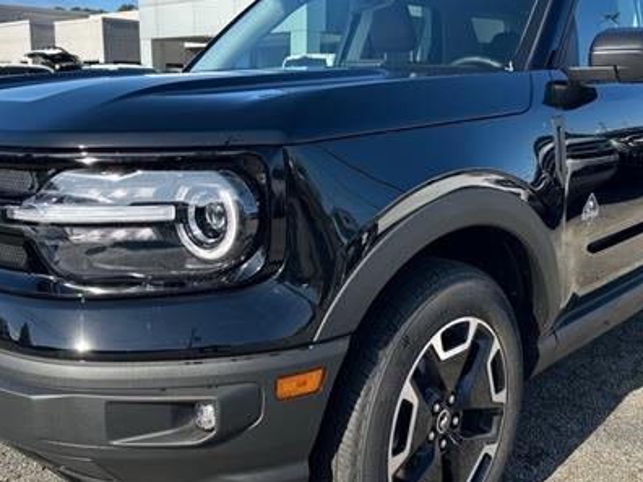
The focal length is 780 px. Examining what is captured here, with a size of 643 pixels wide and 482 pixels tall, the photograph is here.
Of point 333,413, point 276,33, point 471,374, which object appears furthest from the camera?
point 276,33

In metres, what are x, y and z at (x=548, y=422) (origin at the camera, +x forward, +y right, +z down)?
(3.18, 0.92, 0.74)

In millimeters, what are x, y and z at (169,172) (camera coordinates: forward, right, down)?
(1647, -322, -145)

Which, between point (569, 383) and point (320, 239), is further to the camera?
point (569, 383)

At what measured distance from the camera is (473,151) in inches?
84.2

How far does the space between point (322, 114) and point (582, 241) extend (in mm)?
1285

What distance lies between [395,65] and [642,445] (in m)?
1.72

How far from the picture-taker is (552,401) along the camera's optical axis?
340 centimetres

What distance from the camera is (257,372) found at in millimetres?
1632

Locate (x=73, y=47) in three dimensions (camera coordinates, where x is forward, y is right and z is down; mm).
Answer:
(38813, -12413, -9688)

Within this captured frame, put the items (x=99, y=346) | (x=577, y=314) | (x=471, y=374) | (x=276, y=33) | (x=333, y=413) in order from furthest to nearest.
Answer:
(x=276, y=33) → (x=577, y=314) → (x=471, y=374) → (x=333, y=413) → (x=99, y=346)

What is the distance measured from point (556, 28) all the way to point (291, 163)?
4.70ft

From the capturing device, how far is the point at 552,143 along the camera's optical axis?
2456 mm

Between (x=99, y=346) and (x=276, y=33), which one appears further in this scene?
(x=276, y=33)

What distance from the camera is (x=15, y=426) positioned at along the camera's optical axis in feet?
5.47

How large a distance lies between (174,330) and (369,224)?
0.52 metres

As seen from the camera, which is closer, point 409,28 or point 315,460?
point 315,460

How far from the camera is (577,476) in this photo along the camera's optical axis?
276 centimetres

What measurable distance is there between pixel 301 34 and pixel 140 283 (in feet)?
6.33

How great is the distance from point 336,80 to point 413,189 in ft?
1.35

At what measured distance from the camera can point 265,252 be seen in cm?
166

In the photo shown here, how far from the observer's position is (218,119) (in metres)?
1.66

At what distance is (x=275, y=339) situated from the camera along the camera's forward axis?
165 cm
